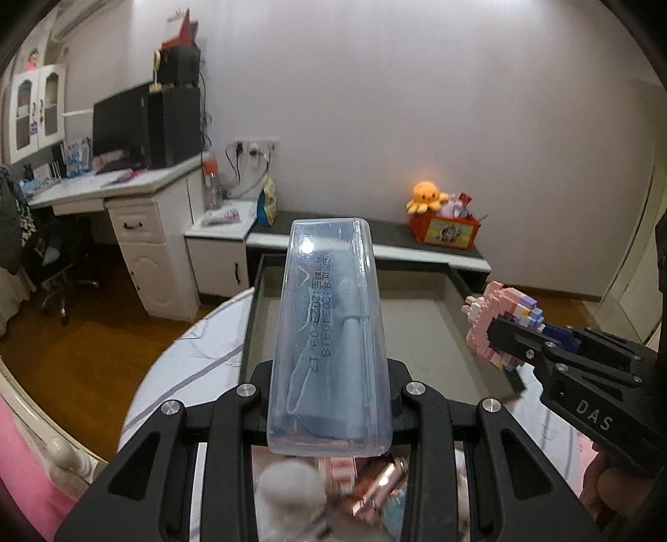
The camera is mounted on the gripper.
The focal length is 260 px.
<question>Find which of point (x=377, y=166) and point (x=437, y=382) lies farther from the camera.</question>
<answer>point (x=377, y=166)</answer>
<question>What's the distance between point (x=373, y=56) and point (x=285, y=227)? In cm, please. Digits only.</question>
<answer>97.2</answer>
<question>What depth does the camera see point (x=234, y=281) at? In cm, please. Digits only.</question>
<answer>119.3</answer>
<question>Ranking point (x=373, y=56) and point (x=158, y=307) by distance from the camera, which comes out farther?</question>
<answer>point (x=158, y=307)</answer>
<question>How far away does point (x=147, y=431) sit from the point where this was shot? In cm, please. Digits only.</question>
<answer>5.1</answer>
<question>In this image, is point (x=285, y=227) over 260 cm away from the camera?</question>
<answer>no</answer>
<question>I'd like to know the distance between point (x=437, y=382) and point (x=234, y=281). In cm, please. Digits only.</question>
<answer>109.9</answer>
